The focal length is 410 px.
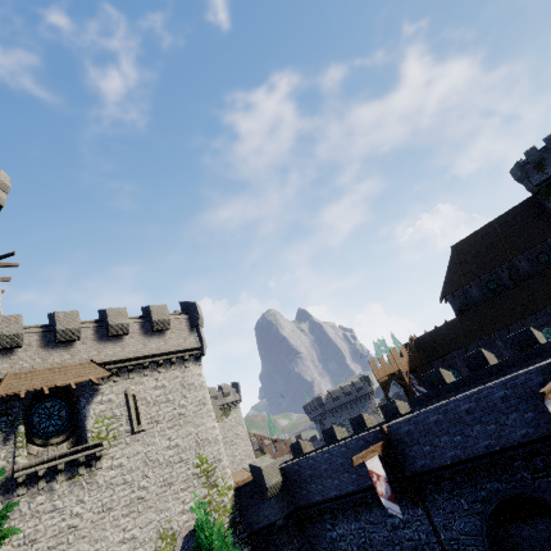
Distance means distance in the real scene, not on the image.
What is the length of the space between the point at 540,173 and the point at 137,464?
146 ft

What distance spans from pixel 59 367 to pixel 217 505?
12.6 meters

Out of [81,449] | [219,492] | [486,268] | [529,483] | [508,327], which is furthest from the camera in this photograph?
[486,268]

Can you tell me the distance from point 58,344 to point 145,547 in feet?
39.2

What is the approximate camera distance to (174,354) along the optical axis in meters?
29.9

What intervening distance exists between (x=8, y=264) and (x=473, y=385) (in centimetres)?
3361

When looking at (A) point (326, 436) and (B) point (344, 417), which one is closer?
(A) point (326, 436)

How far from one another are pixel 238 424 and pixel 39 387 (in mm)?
49379

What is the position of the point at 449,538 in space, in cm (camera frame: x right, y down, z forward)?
(885, 1306, 2203)

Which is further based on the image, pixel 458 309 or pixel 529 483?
pixel 458 309

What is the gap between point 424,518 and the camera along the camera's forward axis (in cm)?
2291

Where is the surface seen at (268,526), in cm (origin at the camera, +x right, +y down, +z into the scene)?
(-30, 1534, 2775)

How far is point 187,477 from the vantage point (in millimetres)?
26878

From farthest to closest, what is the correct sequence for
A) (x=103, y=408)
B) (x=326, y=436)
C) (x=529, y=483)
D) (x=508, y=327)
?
(x=508, y=327), (x=326, y=436), (x=103, y=408), (x=529, y=483)

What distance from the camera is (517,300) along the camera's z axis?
41667mm

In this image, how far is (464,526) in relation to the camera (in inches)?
844

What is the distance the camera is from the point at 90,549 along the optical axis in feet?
73.5

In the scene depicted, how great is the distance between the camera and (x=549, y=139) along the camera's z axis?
39614 mm

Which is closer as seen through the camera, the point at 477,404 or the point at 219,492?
the point at 477,404

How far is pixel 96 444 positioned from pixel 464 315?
126 ft

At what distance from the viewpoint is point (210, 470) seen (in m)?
27.9

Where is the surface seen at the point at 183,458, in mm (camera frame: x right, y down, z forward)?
(-5538, 11033, 27266)

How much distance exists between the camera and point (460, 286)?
156 feet
